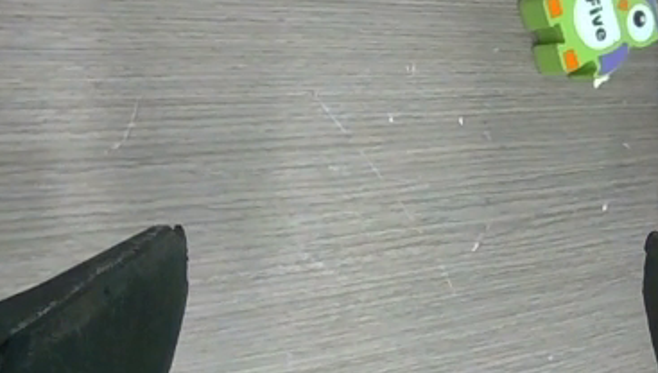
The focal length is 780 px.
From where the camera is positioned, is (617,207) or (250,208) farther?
(617,207)

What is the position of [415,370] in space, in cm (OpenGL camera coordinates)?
(3.8, -7.9, -33.7)

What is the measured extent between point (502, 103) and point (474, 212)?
5.1cm

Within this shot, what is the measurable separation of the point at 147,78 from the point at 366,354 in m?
0.142

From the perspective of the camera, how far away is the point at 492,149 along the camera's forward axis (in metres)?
0.343

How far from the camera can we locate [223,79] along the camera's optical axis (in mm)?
293

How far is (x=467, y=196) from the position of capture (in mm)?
340

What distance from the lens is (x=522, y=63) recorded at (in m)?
0.345

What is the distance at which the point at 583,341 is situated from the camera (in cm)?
37.5

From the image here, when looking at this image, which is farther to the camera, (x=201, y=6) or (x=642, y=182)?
(x=642, y=182)

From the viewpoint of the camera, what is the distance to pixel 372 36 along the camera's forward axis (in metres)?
0.315

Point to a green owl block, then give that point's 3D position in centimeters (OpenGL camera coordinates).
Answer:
[596,13], at (12.1, 7.8, -33.6)

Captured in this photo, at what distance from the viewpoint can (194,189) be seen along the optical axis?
293 millimetres

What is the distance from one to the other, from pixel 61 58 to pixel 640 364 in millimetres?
311

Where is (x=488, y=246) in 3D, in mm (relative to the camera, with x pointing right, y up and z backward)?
(73, -27, -347)

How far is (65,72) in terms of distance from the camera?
272 mm

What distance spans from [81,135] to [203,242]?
0.058 m

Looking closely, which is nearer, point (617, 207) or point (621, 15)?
point (621, 15)
